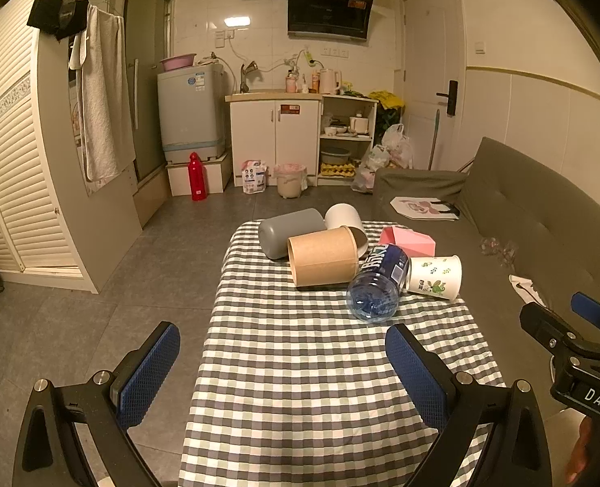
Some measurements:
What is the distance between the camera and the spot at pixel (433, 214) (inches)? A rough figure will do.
Roughly 42 inches
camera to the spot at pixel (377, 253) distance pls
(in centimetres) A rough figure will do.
Roughly 35 centimetres
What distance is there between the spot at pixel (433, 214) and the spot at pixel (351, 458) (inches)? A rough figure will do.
Roughly 45 inches
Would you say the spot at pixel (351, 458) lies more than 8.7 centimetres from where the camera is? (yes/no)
Yes
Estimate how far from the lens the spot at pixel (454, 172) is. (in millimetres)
Roughly 1188 millimetres
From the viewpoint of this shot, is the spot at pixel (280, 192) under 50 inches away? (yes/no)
No
